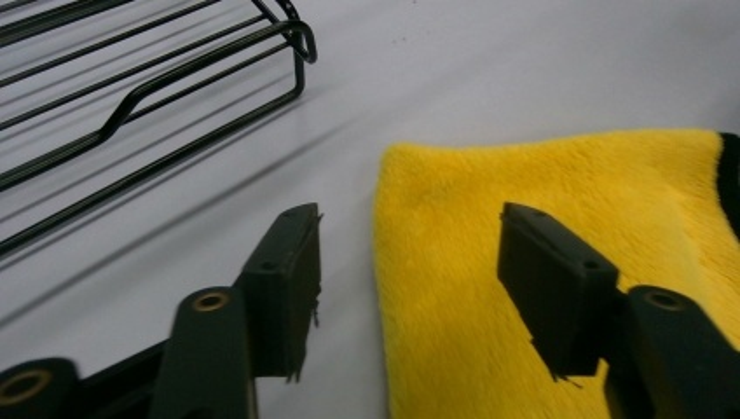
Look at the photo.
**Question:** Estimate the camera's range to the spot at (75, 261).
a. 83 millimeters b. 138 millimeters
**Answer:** b.

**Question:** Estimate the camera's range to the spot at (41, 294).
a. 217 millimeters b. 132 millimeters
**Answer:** b.

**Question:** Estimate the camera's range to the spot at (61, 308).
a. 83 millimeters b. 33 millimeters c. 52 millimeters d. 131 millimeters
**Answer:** d.

